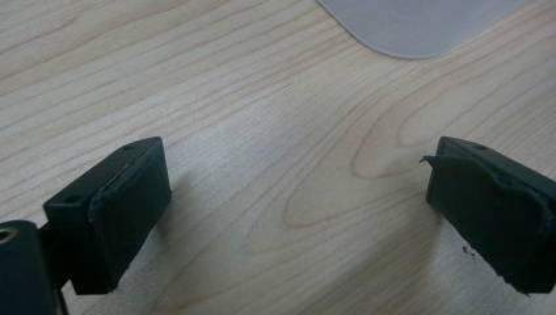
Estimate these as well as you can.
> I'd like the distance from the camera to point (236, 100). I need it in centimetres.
~11.8 cm
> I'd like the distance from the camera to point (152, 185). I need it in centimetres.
~7.9 cm
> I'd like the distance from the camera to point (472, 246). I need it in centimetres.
~7.4 cm
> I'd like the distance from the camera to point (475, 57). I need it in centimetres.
~12.8 cm
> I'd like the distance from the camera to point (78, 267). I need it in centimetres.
~5.8 cm
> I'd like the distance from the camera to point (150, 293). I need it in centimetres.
~9.0 cm
